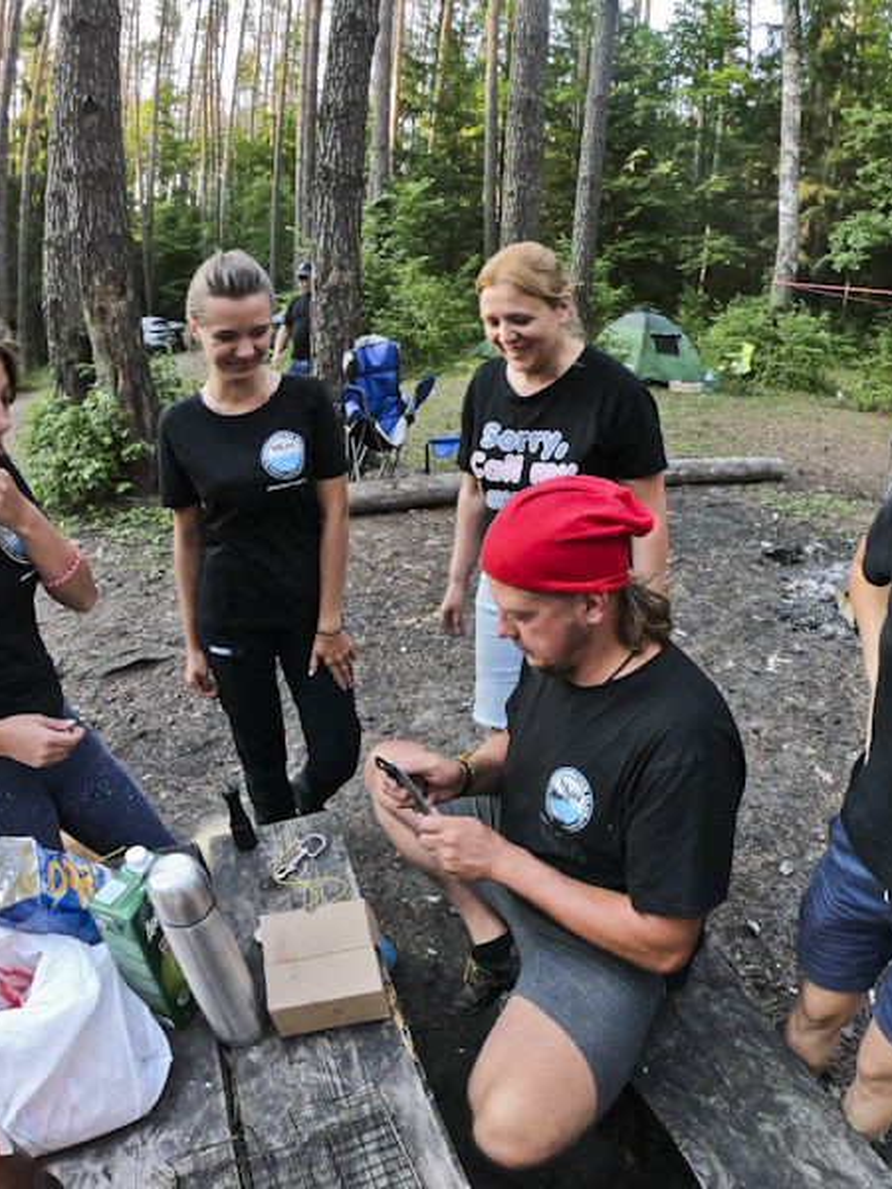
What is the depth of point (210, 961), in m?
1.651
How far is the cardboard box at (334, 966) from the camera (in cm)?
178.8
